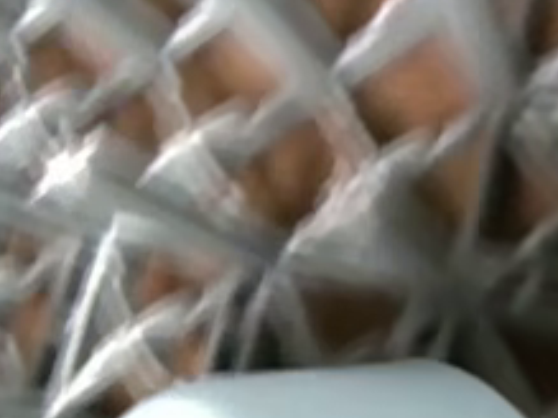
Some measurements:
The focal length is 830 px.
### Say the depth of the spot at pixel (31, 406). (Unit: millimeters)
The spot at pixel (31, 406) sits about 233 mm away.

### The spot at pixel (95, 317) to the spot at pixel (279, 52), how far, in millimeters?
It comes to 89 mm.

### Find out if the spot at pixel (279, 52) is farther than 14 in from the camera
nope

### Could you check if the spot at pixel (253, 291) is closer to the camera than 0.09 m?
nope

